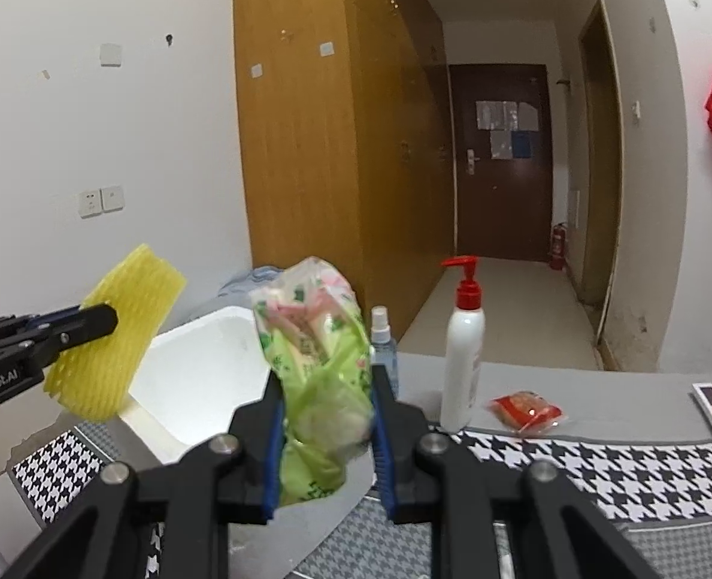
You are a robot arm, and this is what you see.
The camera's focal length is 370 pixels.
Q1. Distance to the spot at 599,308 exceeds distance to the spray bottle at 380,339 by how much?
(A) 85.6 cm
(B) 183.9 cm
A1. (B)

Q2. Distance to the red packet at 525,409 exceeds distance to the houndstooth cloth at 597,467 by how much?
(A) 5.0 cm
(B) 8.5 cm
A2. (B)

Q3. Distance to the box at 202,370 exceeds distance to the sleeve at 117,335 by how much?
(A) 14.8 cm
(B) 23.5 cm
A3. (A)

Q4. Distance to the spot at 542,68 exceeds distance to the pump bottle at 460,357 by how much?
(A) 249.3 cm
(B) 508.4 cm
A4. (A)

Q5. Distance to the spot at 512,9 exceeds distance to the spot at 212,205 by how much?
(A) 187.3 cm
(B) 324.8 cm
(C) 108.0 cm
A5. (C)

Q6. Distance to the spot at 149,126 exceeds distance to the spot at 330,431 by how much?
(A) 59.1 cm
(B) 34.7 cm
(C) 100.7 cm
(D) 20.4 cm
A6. (C)

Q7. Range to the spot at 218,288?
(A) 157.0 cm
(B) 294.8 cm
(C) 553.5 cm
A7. (A)

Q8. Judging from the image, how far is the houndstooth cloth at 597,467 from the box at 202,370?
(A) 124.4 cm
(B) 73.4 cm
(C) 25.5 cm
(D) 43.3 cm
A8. (D)

